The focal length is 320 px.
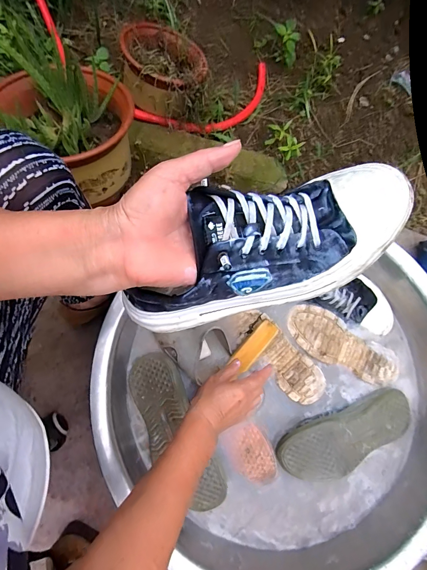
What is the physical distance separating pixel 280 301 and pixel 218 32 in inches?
45.43

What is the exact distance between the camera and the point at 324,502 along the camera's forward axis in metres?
0.585

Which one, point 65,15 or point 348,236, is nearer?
point 348,236

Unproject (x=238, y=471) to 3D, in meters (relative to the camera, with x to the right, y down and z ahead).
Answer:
(0.044, 0.334, 0.579)

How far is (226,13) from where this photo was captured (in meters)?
1.045

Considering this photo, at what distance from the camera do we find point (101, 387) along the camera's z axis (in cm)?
51.3

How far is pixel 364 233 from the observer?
277 mm

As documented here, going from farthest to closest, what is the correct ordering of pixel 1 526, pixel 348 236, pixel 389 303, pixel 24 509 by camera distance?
pixel 389 303
pixel 24 509
pixel 348 236
pixel 1 526

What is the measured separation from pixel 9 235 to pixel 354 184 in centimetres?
28.0

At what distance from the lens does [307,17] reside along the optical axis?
1112 millimetres

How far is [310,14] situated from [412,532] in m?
1.447

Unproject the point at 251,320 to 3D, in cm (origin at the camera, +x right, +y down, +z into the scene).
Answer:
(7.5, 7.0, 63.5)

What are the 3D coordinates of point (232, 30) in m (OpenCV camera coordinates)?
(0.062, -0.848, 1.077)

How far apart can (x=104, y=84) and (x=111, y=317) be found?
0.485 metres

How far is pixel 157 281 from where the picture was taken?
243 millimetres

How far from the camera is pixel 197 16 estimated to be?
3.429 ft

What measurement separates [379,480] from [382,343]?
0.834 feet

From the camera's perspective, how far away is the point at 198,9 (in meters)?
1.036

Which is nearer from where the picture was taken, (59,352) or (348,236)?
(348,236)

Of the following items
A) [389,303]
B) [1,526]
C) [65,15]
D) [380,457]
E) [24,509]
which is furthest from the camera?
[65,15]

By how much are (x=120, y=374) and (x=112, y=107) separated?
528mm

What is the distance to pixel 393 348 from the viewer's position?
0.665 meters

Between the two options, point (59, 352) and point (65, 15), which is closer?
point (59, 352)
